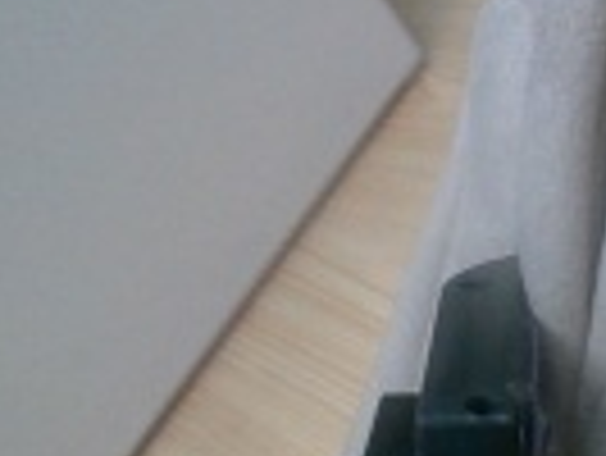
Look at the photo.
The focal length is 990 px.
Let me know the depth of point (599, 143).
Around 8.4 centimeters.
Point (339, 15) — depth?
Around 30.4 centimeters.
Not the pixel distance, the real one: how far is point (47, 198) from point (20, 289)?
Around 2.3 centimeters.
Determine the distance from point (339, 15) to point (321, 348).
Around 10.0 centimeters.
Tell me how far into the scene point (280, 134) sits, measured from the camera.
Around 29.9 centimeters.
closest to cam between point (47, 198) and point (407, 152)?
Point (47, 198).
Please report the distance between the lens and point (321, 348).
Around 27.4 centimeters.
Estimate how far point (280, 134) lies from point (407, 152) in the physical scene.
Around 3.8 centimeters.
